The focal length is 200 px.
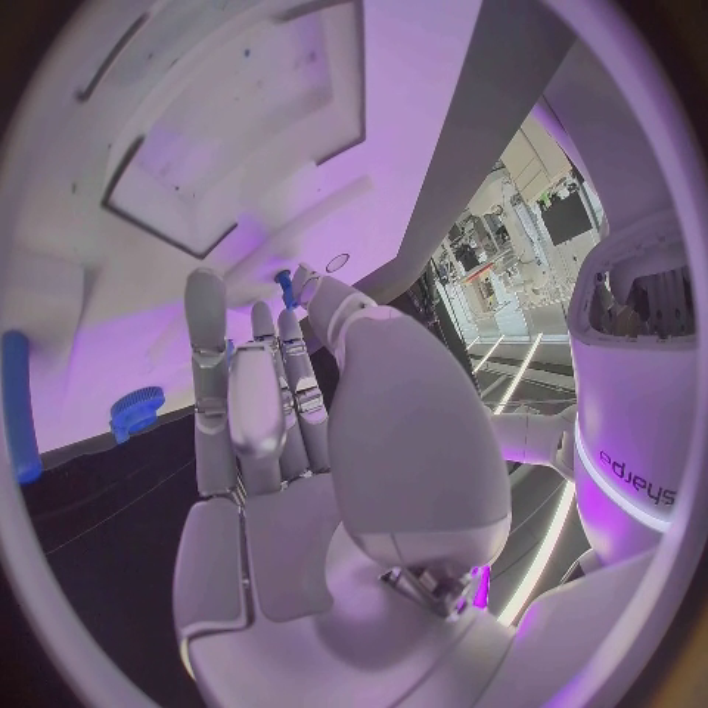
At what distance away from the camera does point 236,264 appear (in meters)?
0.092

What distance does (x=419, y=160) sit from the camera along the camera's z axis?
0.329ft

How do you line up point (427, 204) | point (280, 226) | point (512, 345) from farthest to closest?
point (512, 345)
point (427, 204)
point (280, 226)

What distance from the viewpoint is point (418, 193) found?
140 millimetres

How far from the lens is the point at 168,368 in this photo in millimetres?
134

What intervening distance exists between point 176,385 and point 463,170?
1.146ft

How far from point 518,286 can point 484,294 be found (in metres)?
0.541

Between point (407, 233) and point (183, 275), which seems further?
point (407, 233)

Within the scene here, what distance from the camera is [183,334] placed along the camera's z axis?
0.113 meters

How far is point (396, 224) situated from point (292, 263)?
107mm

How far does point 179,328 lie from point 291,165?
115 millimetres

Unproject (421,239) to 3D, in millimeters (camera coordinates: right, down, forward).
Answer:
(108, -131, 257)

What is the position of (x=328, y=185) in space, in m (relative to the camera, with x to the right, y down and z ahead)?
(-0.009, -0.066, 0.084)

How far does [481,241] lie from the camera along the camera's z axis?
7.802 feet

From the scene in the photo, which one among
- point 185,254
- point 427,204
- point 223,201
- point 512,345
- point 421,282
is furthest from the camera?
point 512,345

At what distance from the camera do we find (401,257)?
0.919ft

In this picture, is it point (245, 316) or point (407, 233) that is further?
point (407, 233)

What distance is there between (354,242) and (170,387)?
0.227 m

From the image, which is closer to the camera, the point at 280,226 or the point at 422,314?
the point at 280,226

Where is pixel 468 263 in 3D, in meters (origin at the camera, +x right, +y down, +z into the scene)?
(1.784, -1.053, 2.475)

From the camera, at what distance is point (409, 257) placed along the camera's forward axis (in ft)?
1.008

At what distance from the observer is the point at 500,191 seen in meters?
1.428

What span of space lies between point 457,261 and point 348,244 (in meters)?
3.049
